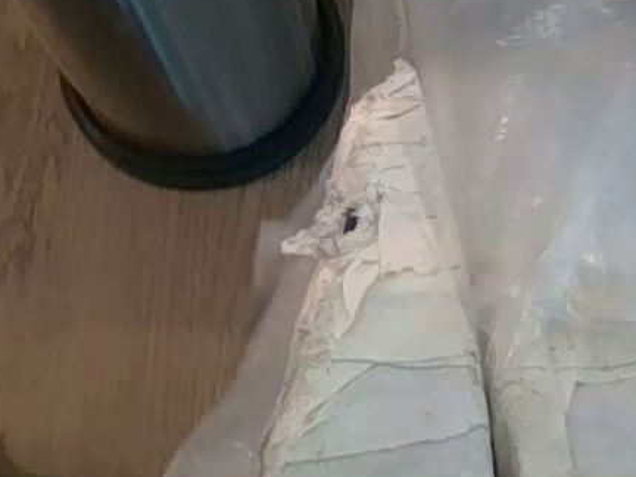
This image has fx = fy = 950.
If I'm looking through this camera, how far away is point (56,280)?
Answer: The camera is separated from point (56,280) by 74.0 cm.
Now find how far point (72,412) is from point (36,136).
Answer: The real-world distance between point (36,136) and point (72,412) is approximately 22.2 cm.
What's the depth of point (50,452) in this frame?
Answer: The depth of point (50,452) is 70.7 cm.
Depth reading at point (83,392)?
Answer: In camera coordinates, point (83,392) has a depth of 71.7 cm.
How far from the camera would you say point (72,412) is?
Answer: Relative to the camera, point (72,412) sits at a depth of 71.3 cm.
